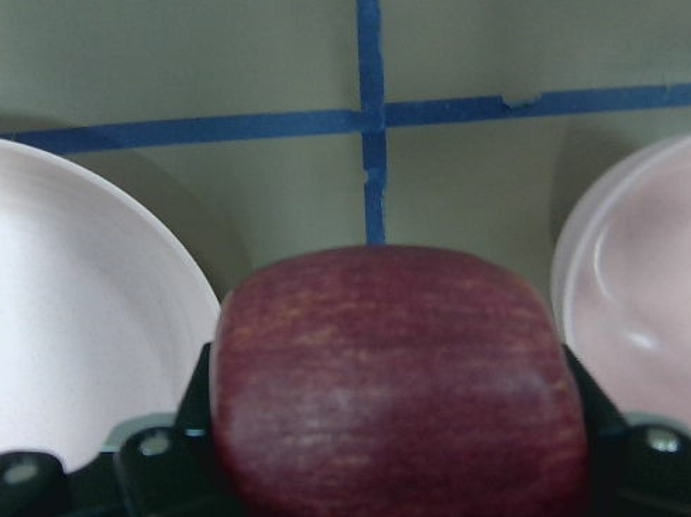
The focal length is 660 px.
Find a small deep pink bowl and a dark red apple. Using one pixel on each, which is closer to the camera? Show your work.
Small deep pink bowl: pixel (667, 257), depth ≈ 29.5 cm
Dark red apple: pixel (398, 402), depth ≈ 11.2 cm
Comparison: 11.2 < 29.5
Closer: dark red apple
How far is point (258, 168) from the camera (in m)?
0.266
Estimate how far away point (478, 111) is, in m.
0.272
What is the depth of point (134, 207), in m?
0.235
